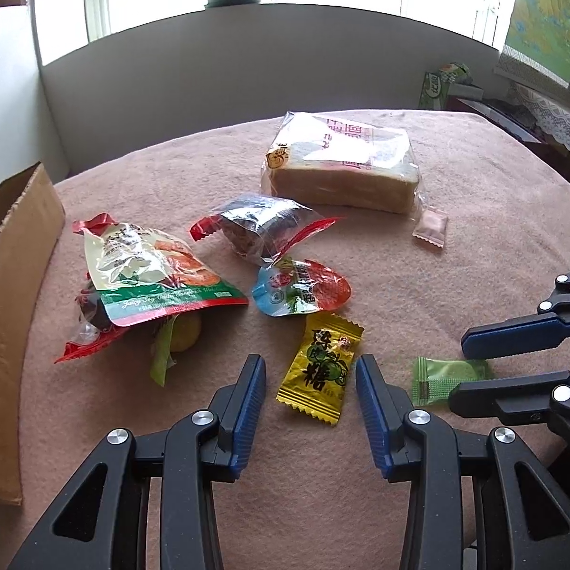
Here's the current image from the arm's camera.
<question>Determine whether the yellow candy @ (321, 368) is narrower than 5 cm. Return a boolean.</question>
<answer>true</answer>
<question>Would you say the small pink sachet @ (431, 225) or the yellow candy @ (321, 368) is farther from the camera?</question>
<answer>small pink sachet</answer>
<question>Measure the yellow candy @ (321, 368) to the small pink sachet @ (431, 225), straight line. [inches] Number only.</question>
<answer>5.1</answer>
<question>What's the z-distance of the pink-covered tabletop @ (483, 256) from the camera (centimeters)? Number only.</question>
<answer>17.9</answer>
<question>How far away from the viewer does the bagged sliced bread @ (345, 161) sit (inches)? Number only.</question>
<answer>7.3</answer>
